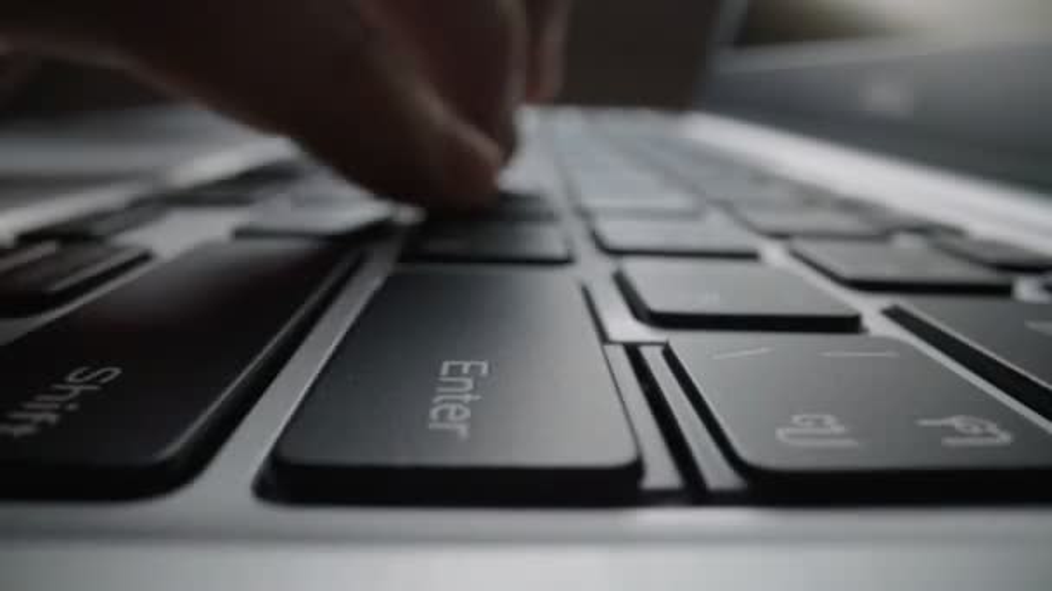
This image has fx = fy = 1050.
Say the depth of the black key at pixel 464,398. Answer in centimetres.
5 cm.
